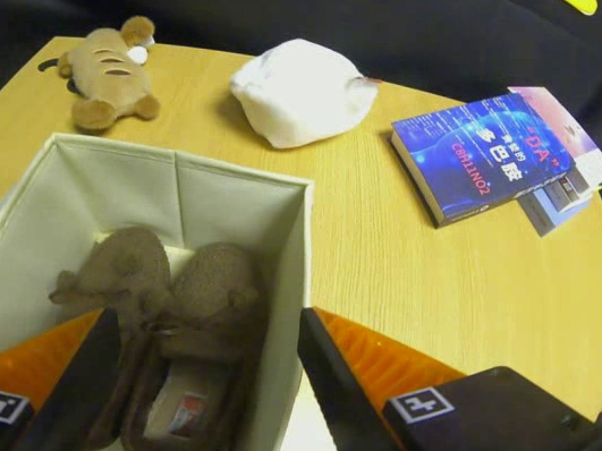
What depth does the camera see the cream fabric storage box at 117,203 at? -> 278 mm
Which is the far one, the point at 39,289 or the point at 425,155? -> The point at 425,155
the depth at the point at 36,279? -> 220 mm
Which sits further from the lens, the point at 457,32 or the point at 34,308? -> The point at 457,32
